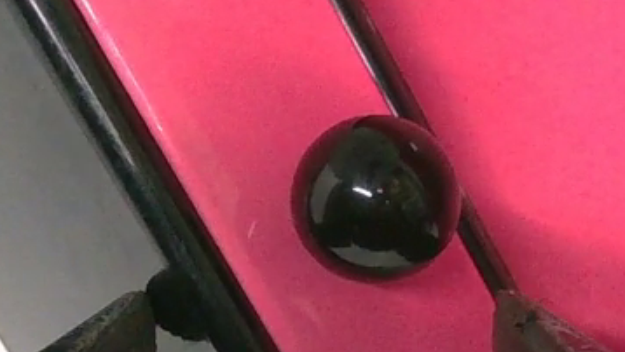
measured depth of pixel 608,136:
19 centimetres
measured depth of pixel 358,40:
16 centimetres
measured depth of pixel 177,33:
14 centimetres
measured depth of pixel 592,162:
19 centimetres
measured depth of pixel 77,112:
13 centimetres
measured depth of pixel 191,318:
14 centimetres
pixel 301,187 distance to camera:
14 centimetres
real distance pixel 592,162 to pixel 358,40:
7 centimetres
